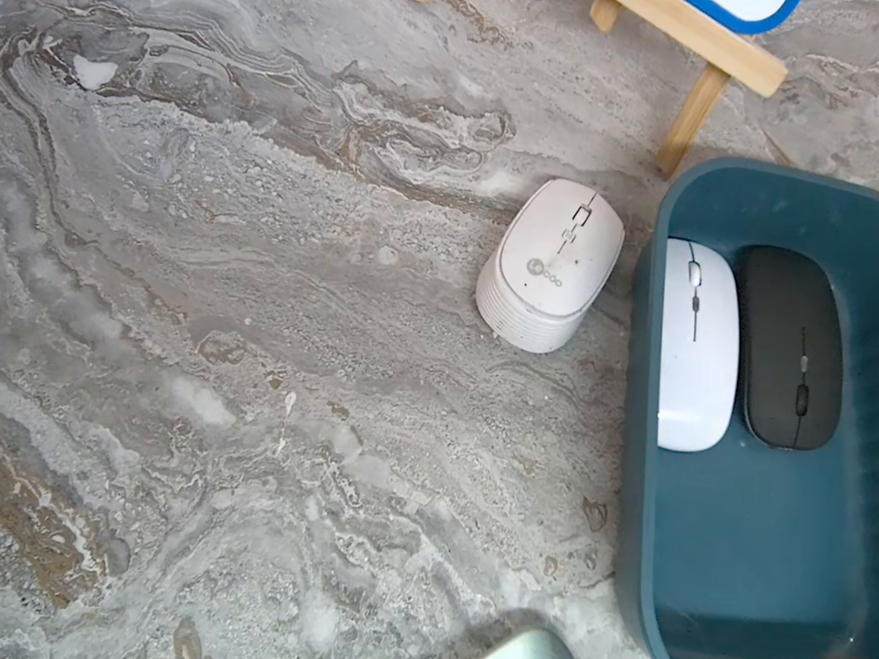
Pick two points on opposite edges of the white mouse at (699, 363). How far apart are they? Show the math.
Actual size ≈ 10.0 cm
Endpoints: (696, 450), (704, 246)
Size in the image = √((704 − 696)² + (450 − 246)²) = 204 px
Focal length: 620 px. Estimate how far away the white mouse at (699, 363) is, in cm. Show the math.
Distance from the camera = focal length × actual size ÷ size in the image = 620 × 10.0 ÷ 204 = 30.4 cm
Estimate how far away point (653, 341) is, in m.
0.276
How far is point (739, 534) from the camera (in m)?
0.319
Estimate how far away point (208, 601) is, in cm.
26.8
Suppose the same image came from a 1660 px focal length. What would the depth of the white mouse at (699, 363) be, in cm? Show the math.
Distance from the camera = focal length × actual size ÷ size in the image = 1660 × 10.0 ÷ 204 = 81.4 cm
